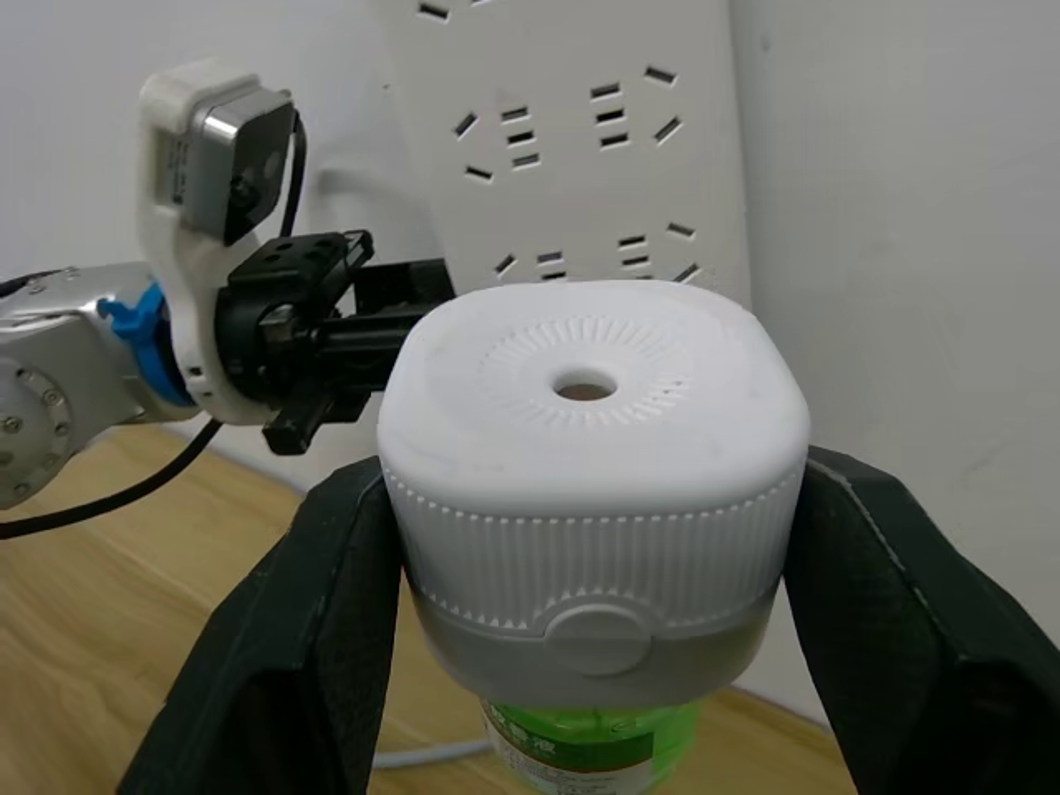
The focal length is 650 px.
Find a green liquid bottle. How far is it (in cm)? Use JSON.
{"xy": [590, 752], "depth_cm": 10.2}
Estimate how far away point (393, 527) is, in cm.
8.9
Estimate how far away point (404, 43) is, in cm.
15.9
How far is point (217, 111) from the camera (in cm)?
17.1
